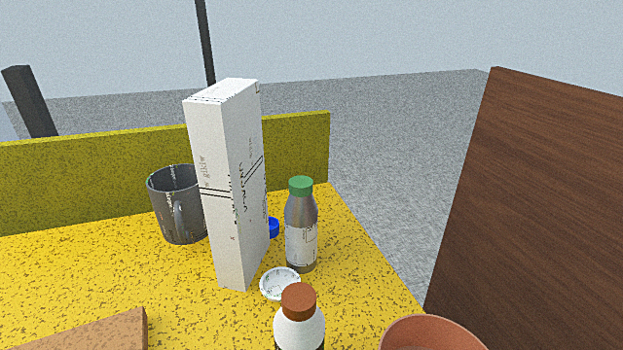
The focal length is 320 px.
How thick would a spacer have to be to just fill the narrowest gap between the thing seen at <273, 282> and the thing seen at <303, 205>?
Approx. 0.5 cm.
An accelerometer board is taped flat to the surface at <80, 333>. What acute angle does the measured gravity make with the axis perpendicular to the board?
Approx. 0°.
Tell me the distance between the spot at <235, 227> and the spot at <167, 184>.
Approx. 21.1 cm.
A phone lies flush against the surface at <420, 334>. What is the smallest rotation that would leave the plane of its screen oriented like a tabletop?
Approx. 89°.
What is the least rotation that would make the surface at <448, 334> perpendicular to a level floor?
Approx. 0°.
